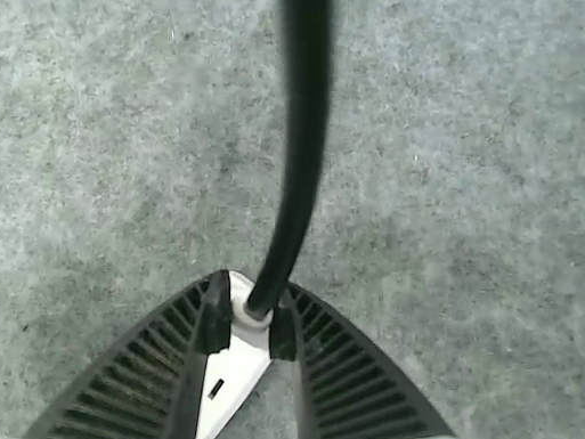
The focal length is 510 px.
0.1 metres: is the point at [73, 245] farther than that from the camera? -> Yep.
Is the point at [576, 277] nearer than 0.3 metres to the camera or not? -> Yep.
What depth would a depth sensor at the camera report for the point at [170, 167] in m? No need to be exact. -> About 0.20 metres.
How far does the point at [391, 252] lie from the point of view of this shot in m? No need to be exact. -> About 0.18 metres.
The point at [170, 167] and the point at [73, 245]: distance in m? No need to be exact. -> About 0.05 metres.
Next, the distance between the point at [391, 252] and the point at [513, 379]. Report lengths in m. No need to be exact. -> About 0.05 metres.
